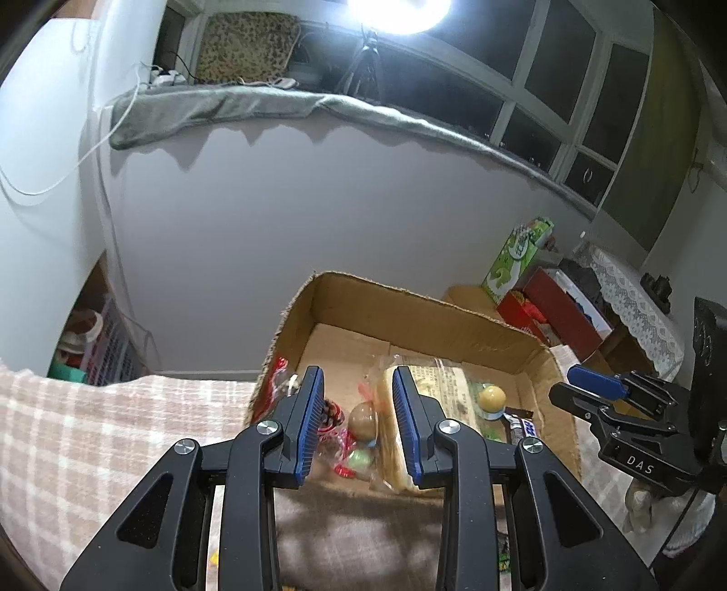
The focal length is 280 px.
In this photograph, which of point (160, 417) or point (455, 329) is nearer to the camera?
point (160, 417)

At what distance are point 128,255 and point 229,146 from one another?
344 millimetres

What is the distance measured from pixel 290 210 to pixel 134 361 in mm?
665

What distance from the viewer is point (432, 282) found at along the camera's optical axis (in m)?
0.819

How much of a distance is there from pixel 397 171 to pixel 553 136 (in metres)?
1.691

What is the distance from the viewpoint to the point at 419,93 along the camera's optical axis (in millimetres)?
1036

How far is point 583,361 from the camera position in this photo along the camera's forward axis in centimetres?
59.0

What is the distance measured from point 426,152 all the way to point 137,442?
0.652m

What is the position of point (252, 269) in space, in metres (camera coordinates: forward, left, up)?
(0.604, 0.242, 0.075)

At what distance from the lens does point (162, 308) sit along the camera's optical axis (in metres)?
0.595

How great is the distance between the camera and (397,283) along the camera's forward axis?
77.4cm

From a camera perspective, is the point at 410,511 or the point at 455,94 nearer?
the point at 410,511

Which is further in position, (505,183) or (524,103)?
(524,103)

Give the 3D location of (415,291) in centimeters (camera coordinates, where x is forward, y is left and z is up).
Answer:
(82.0, -16.9, 3.2)

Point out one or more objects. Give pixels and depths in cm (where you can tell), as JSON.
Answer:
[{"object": "grey cloth", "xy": [255, 108], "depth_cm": 37.1}, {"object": "ring lamp", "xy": [394, 11]}, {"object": "wall", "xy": [317, 218], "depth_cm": 56.7}]

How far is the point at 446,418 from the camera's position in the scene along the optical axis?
83mm

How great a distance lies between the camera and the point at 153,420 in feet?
0.523

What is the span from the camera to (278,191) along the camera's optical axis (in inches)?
19.73
